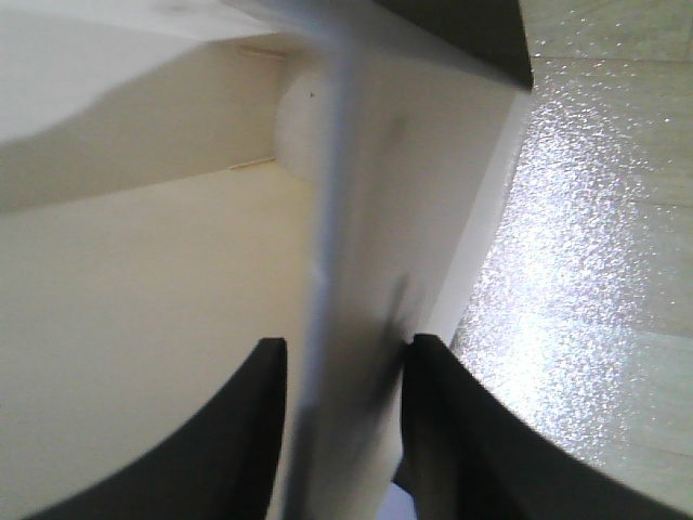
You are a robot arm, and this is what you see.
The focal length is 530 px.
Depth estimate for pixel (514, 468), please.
The depth is 0.073 m.
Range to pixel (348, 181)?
It's 0.082 m away.
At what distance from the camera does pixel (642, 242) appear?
Estimated at 0.552 m.
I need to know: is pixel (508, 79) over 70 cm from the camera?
no
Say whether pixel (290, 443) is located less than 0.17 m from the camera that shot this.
yes
